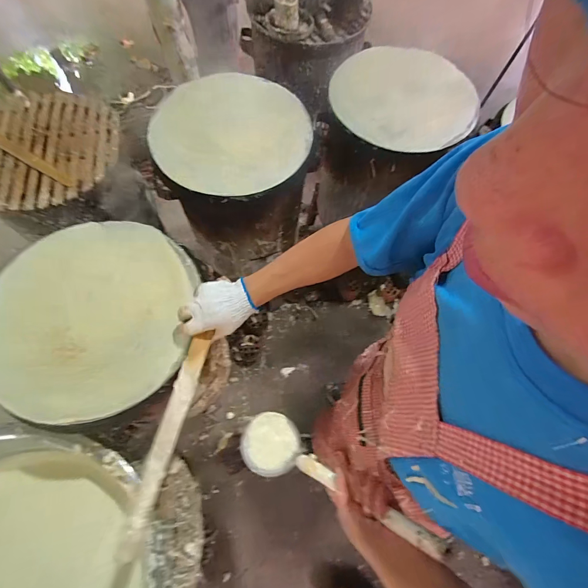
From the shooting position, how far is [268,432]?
0.57 m

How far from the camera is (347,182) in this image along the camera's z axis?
101.6 cm

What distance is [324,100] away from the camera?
113.7cm

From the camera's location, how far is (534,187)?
0.376 feet

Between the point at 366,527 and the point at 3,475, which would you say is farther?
the point at 3,475

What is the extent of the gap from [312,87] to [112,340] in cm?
99.0

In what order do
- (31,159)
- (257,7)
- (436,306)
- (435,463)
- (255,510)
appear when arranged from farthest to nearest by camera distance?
(255,510) > (257,7) > (31,159) > (436,306) > (435,463)

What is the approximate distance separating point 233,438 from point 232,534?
1.007ft

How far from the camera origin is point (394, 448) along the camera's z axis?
32.8 centimetres

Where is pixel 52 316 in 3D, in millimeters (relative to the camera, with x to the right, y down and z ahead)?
(-437, 41, 604)

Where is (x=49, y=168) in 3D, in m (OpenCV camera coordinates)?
(-0.582, -0.298, 0.793)

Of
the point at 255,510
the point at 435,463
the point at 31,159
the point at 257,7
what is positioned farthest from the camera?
the point at 255,510

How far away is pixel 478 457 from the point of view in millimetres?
224

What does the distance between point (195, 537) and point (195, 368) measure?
44.0 centimetres

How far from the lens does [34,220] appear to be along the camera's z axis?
0.81 m

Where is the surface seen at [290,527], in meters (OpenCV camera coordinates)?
(-0.014, 0.834, 1.189)

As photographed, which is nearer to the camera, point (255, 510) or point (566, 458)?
point (566, 458)

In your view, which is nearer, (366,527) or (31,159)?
(366,527)

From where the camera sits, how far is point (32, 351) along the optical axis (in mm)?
583

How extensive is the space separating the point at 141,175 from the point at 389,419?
1.71m

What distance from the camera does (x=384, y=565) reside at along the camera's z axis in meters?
0.37

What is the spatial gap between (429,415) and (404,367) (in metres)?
0.06

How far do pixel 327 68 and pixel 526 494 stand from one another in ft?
3.96
